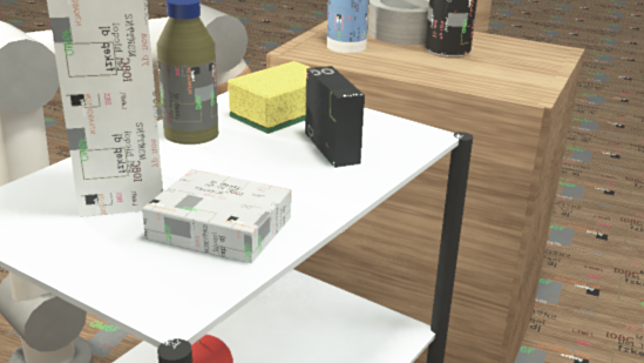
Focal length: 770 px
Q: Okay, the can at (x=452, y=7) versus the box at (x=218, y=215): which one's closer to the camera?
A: box
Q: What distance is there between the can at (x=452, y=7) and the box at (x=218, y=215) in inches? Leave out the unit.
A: 23.0
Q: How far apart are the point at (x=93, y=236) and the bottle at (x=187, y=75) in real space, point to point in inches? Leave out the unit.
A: 7.5
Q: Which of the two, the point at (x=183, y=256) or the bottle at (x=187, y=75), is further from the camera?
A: bottle at (x=187, y=75)
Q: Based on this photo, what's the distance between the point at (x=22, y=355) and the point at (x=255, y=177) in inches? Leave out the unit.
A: 27.1
